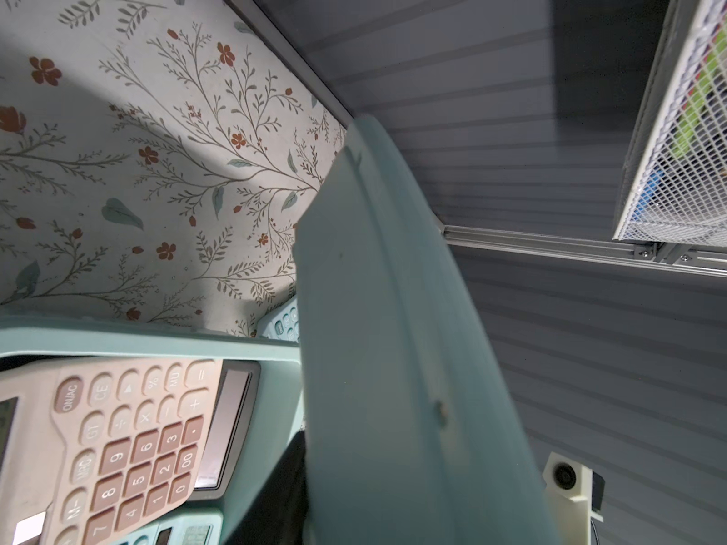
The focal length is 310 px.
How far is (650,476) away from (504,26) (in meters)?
0.727

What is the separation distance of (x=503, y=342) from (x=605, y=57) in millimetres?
574

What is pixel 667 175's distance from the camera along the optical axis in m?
0.215

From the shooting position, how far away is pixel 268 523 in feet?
0.200

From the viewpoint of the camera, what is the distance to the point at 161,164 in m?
0.277

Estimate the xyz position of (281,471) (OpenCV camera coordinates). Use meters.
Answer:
(-0.020, 0.046, 0.075)

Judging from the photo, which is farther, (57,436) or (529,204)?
(529,204)

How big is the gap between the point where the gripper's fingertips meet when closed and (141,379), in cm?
17.5

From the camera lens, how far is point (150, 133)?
0.876ft

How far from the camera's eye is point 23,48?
0.205 meters

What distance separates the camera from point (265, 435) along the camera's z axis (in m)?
0.271

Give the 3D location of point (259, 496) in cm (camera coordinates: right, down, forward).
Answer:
(-2.3, 4.7, 6.8)

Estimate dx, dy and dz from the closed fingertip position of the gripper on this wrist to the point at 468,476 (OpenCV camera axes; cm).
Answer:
(1.9, -1.4, -3.7)

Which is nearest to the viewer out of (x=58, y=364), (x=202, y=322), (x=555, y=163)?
(x=58, y=364)

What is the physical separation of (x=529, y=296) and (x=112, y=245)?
0.764 metres

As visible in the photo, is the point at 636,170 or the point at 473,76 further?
the point at 473,76

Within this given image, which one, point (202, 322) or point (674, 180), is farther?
point (202, 322)

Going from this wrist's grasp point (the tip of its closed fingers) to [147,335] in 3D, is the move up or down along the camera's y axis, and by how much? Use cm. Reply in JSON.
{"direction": "up", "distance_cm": 1.9}

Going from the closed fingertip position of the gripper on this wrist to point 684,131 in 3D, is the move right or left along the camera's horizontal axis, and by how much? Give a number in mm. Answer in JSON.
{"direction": "right", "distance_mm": 187}

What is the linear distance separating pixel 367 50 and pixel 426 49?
0.236 ft

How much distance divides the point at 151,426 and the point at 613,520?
773mm

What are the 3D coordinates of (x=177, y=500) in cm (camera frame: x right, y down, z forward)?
(-14.1, 16.1, 23.2)

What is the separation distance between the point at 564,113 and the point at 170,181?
431mm

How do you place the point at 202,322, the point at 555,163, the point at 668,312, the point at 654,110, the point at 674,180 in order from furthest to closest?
the point at 668,312 → the point at 555,163 → the point at 202,322 → the point at 674,180 → the point at 654,110

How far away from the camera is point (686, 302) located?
0.571 m

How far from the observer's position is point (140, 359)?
7.57 inches

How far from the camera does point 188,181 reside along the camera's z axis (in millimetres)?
298
